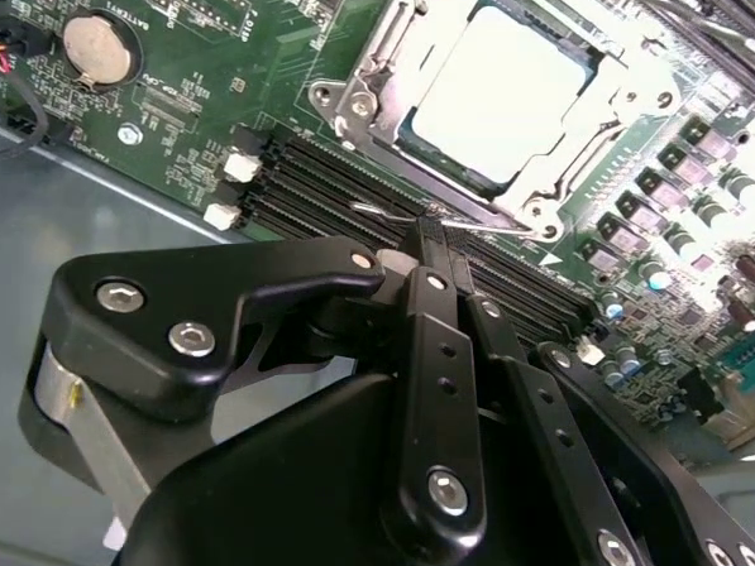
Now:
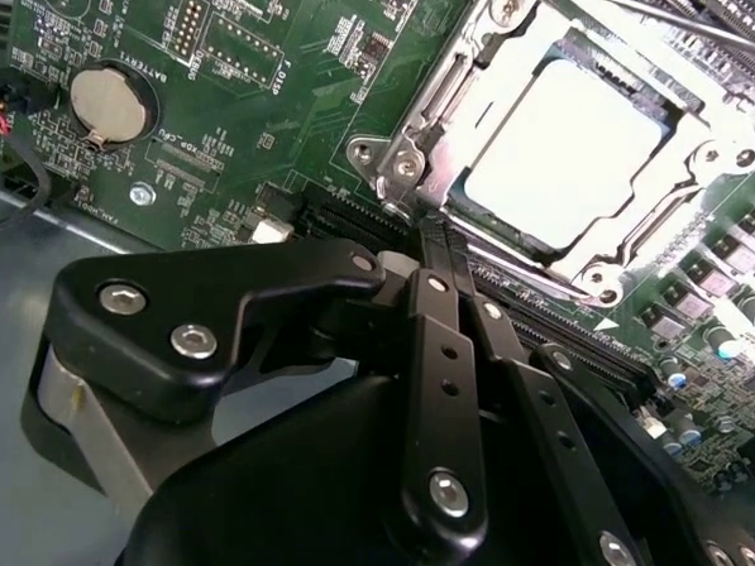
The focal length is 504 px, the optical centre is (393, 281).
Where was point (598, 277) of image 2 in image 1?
[537, 211]
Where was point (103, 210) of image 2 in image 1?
[95, 149]
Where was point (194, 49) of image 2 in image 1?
[171, 0]
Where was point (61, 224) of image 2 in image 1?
[57, 160]
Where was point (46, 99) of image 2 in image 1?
[42, 44]
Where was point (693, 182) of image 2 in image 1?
[618, 122]
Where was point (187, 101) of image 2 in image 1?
[167, 48]
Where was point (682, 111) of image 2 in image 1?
[603, 55]
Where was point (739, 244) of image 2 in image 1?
[661, 180]
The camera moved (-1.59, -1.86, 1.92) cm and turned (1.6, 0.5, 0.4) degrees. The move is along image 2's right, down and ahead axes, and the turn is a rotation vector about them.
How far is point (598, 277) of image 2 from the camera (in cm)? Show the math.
Match in image 1: (537, 211)
Lens distortion: small
Corrected for the turn = (537, 211) rotated by (-1.6, -0.5, -0.4) degrees = (531, 224)
Parallax in x = 531 − 598 = -67 px
Pixels from centre = 531 − 393 = 138 px
Depth = (focal length × move right − pixels from centre × move ahead) ÷ parallax = (504 × (-1.59) − 138 × 1.92) ÷ (-67) = (-801.36 − 264.96) ÷ (-67) = -1066.32 ÷ (-67) = 15.9 cm
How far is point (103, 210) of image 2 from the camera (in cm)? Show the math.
Match in image 1: (95, 149)
Lens distortion: small
Corrected for the turn = (95, 149) rotated by (-1.6, -0.5, -0.4) degrees = (90, 165)
Parallax in y = 165 − 210 = -45 px
Pixels from centre = 165 − 281 = -116 px
Depth = (focal length × move down − pixels from centre × move ahead) ÷ parallax = (504 × (-1.86) − (-116) × 1.92) ÷ (-45) = (-937.44 − (-222.72)) ÷ (-45) = -714.72 ÷ (-45) = 15.9 cm
